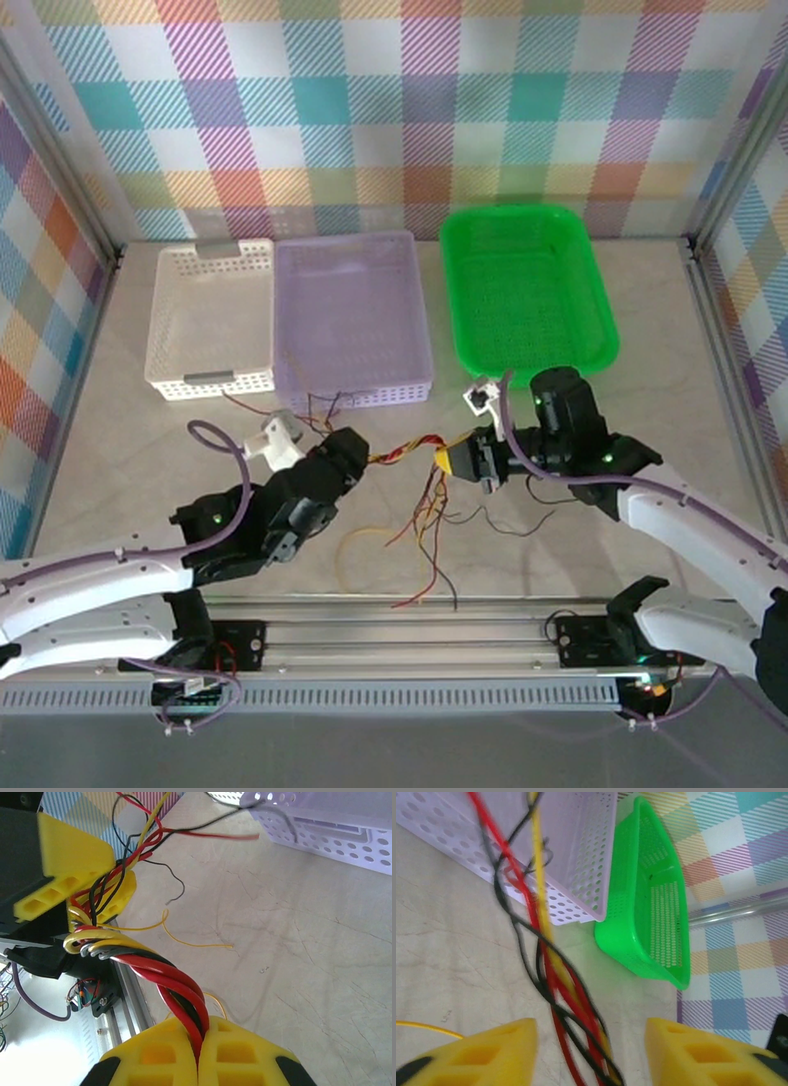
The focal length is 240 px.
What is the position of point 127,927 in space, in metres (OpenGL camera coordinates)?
(-0.136, 0.025, -0.496)

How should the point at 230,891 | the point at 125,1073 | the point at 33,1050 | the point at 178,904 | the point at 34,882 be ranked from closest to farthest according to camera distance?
the point at 125,1073, the point at 34,882, the point at 230,891, the point at 178,904, the point at 33,1050

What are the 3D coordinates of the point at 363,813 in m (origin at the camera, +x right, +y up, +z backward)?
(0.201, 0.149, -0.281)

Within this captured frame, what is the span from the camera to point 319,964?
9.48 inches

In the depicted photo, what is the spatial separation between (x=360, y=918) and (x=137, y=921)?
0.37m

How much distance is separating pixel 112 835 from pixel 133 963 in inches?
26.09

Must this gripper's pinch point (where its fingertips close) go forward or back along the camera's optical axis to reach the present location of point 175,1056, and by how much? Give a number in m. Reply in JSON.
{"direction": "back", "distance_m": 0.026}

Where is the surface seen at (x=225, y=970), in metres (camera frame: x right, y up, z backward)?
(0.041, -0.039, -0.306)

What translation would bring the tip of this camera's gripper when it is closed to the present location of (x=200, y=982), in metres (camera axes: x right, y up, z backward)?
(0.008, -0.022, -0.229)

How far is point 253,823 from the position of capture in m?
0.40

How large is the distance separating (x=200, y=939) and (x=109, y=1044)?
218mm

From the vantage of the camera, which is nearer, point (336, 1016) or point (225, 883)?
point (336, 1016)

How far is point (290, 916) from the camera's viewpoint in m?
0.28

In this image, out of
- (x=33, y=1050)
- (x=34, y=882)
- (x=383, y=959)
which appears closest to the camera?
(x=34, y=882)

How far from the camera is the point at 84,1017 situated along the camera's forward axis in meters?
0.45

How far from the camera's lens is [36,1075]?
18.14 inches

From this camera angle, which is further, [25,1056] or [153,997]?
[25,1056]

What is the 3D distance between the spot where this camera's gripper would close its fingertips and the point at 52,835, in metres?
0.12

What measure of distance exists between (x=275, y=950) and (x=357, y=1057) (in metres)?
0.12

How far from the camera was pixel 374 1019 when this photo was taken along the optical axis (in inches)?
7.77

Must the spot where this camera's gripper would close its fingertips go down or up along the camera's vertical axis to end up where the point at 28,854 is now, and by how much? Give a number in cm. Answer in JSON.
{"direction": "up", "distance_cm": 7.7}

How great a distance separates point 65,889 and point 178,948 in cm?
25.3

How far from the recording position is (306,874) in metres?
0.29

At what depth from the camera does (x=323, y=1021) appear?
0.22 m

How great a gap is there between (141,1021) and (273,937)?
0.22 metres

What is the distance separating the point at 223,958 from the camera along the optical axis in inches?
12.47
